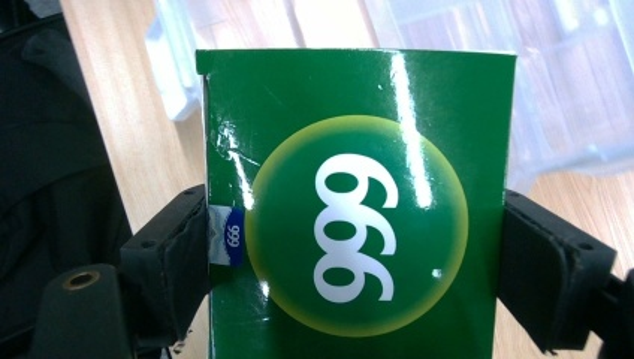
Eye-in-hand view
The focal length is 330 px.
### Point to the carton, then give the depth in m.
[352, 150], 0.077 m

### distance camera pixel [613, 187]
Around 0.307 m.

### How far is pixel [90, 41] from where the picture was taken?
Around 0.290 m.

